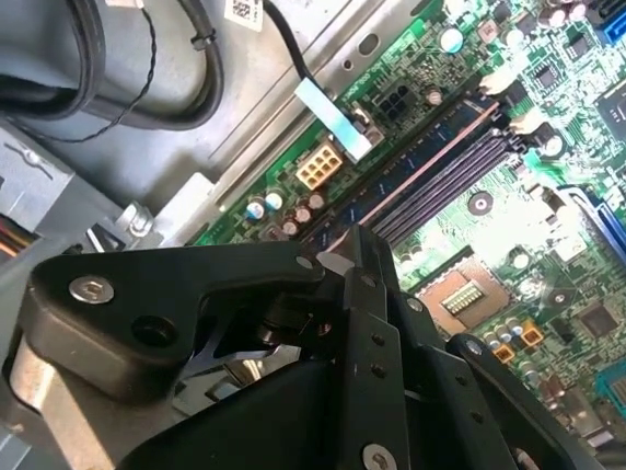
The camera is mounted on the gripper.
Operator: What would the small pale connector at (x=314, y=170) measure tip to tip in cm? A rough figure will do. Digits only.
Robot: 2
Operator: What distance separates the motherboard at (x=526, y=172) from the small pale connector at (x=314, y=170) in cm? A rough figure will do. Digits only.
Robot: 10
